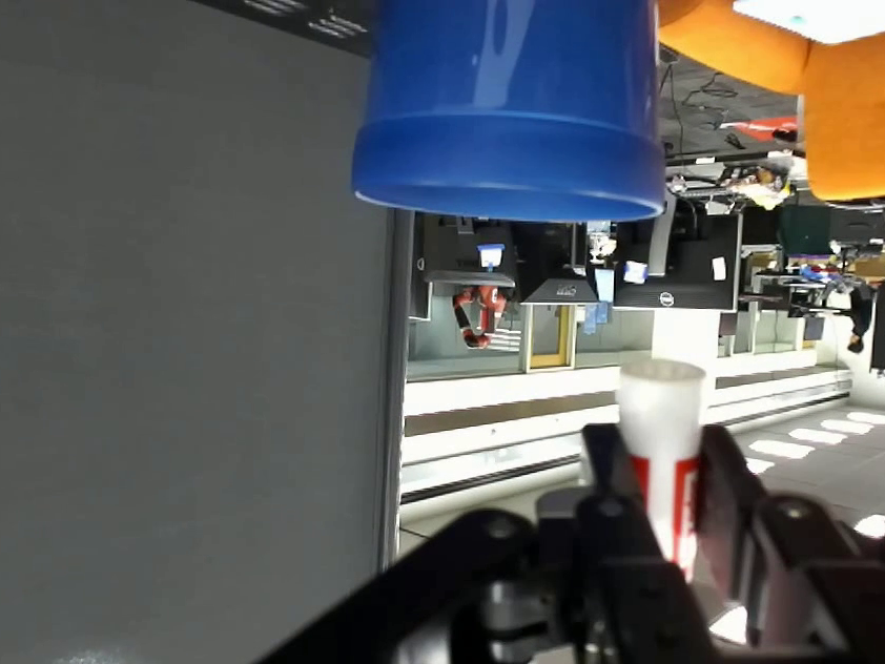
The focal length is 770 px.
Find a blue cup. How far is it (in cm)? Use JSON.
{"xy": [510, 122], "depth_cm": 17.8}
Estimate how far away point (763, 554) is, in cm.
12.8
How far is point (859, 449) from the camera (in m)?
6.756
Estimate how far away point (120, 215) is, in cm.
53.0
